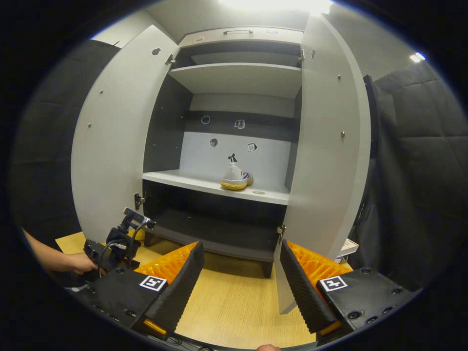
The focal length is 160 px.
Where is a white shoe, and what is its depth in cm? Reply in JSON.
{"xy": [237, 178], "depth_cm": 41.7}
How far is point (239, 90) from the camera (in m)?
0.577
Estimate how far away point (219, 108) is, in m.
0.628
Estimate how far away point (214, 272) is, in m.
0.409
